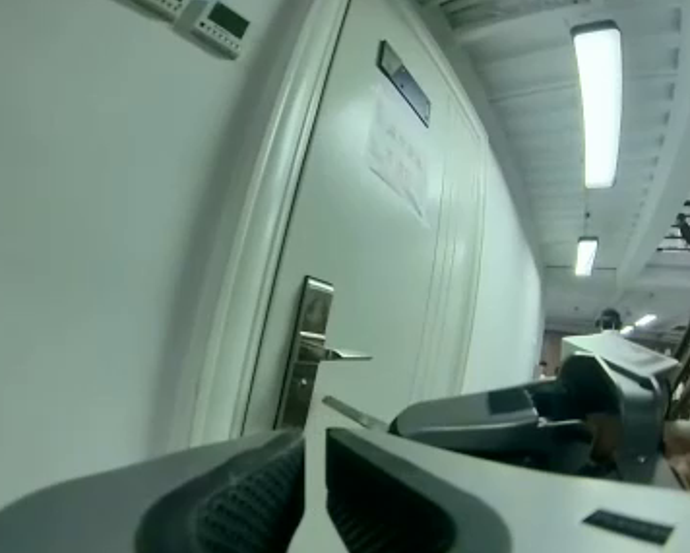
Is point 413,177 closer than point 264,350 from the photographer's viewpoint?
No

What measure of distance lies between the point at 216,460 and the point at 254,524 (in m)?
0.02

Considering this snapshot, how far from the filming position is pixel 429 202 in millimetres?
941

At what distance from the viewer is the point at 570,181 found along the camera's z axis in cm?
208.5

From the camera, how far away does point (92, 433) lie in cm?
27.1

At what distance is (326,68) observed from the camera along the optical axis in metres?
0.59

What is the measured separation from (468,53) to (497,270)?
121.6 cm

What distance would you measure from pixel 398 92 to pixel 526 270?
7.207ft

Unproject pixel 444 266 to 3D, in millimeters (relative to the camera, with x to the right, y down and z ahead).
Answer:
(357, -36, 1032)

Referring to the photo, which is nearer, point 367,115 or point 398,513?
point 398,513

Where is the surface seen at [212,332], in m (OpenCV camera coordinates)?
(-0.198, 0.084, 0.405)

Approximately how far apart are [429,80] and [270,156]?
0.85 metres

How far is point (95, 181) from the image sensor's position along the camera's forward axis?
0.29 metres

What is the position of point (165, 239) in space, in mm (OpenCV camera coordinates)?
(-247, -54, 361)

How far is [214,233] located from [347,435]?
0.39 meters

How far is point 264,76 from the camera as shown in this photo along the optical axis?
18.38 inches

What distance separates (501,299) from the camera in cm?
174.1

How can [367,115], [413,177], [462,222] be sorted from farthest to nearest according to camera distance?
[462,222]
[413,177]
[367,115]

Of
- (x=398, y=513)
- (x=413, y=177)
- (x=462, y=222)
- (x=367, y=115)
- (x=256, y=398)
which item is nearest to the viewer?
(x=398, y=513)

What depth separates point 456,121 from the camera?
1.15 meters

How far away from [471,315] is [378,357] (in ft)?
2.33

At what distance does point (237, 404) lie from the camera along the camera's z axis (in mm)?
445

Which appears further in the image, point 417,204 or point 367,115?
point 417,204
